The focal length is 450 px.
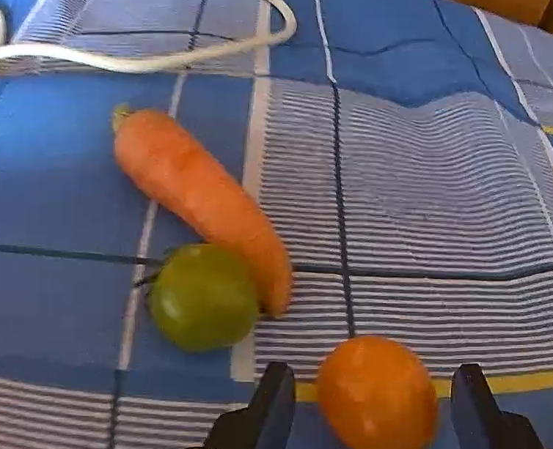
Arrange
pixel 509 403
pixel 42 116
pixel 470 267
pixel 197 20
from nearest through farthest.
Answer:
pixel 509 403
pixel 470 267
pixel 42 116
pixel 197 20

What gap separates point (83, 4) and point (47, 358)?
0.838 feet

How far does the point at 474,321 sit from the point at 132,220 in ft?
0.453

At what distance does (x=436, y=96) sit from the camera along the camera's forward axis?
0.229 m

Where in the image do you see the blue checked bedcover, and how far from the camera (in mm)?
(450,200), 190 mm

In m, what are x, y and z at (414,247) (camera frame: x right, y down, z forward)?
(0.055, 0.009, 0.175)

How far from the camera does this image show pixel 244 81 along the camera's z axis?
0.215m

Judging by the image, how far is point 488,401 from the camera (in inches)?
3.41

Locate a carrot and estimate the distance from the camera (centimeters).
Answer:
(204,203), 15.8 centimeters

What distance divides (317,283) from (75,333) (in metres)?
0.089

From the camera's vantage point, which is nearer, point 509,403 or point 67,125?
point 509,403

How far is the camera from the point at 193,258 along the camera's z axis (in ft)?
0.438

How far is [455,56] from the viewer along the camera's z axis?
0.244m

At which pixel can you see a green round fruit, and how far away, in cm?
[202,297], 13.0 cm

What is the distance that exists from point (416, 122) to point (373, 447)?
0.541ft

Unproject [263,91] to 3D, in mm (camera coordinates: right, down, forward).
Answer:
(-8, -64, 213)

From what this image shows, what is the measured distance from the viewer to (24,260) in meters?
0.158

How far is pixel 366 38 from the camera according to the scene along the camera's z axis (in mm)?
267

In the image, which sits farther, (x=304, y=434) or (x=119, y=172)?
(x=119, y=172)

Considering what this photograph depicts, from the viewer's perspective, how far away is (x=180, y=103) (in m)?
0.202

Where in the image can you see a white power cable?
[120, 57]

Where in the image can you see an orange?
[377, 399]
